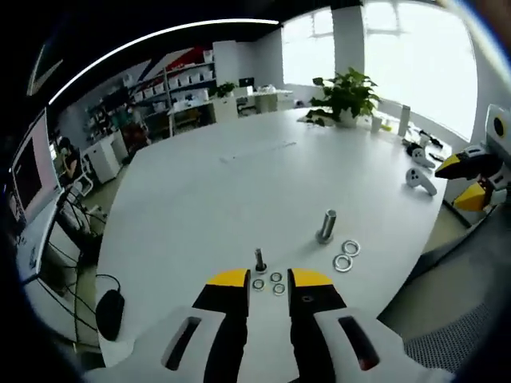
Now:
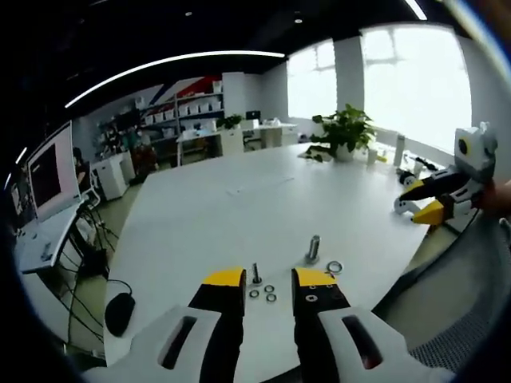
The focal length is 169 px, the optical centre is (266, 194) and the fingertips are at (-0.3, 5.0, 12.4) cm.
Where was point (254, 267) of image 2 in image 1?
[258, 254]
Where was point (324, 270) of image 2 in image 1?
[339, 252]
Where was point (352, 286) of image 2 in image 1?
[371, 270]
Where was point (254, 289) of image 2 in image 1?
[259, 278]
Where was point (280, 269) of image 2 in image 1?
[288, 253]
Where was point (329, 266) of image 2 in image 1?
[344, 246]
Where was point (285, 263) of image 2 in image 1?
[293, 245]
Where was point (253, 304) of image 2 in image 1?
[257, 297]
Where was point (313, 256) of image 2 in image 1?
[326, 235]
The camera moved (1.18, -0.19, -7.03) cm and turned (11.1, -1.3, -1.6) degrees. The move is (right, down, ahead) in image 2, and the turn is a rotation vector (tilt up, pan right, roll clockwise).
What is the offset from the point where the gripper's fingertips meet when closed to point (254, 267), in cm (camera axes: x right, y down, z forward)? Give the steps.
Match in image 1: (258, 254)
Lens distortion: too large to triangulate
Depth by eye ~ 27.6 cm
Right of the camera ~ -2.1 cm
Down from the camera ~ 12.8 cm
Offset = (right, down, depth) - fingertips = (-2.1, 12.8, 27.6) - (-0.3, 5.0, 12.4) = (-1.8, 7.8, 15.2) cm
Between the fingers? no
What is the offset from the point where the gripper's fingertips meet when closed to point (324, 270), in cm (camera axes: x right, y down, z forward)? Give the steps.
Match in image 1: (339, 252)
Lens distortion: too large to triangulate
Depth by eye ~ 31.6 cm
Right of the camera ~ 12.3 cm
Down from the camera ~ 16.1 cm
Offset = (right, down, depth) - fingertips = (12.3, 16.1, 31.6) - (-0.3, 5.0, 12.4) = (12.6, 11.1, 19.2) cm
Between the fingers? no
